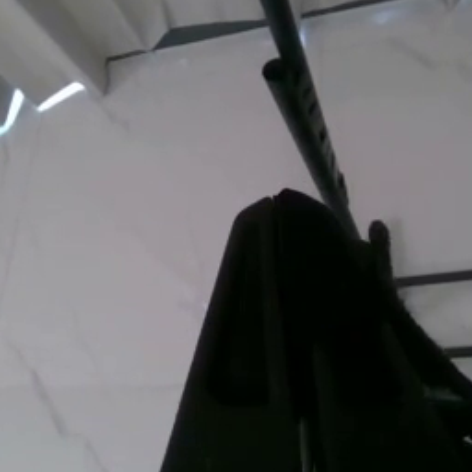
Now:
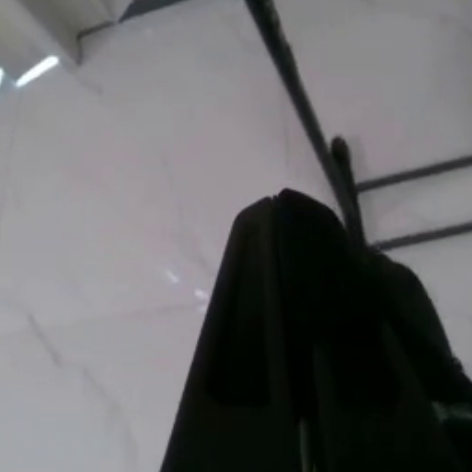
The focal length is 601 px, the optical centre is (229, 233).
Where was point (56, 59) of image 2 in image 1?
[81, 86]
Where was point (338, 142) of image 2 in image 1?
[377, 227]
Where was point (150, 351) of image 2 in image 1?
[157, 433]
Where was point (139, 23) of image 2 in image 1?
[173, 53]
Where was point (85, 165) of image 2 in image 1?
[104, 210]
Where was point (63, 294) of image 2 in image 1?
[70, 353]
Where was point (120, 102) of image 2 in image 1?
[146, 143]
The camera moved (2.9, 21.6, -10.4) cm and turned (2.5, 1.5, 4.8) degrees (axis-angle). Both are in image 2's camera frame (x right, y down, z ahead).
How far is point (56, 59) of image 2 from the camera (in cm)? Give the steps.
Match in image 1: (81, 86)
Lens distortion: small
Corrected for the turn = (81, 86) rotated by (-2.5, -1.5, -4.8) degrees = (55, 126)
Disparity in y = 126 − 59 = 67 px
Pixels from centre = 126 − 233 = -107 px
Depth = (focal length × move down − pixels from centre × move ahead) ÷ disparity = (601 × 21.6 − (-107) × (-10.4)) ÷ 67 = (12981.6 − 1112.8) ÷ 67 = 11868.8 ÷ 67 = 177.1 cm
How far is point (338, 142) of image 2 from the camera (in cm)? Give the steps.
Match in image 1: (377, 227)
Lens distortion: small
Corrected for the turn = (377, 227) rotated by (-2.5, -1.5, -4.8) degrees = (361, 242)
Disparity in y = 242 − 142 = 100 px
Pixels from centre = 242 − 233 = 9 px
Depth = (focal length × move down − pixels from centre × move ahead) ÷ disparity = (601 × 21.6 − 9 × (-10.4)) ÷ 100 = (12981.6 − (-93.6)) ÷ 100 = 13075.2 ÷ 100 = 130.8 cm
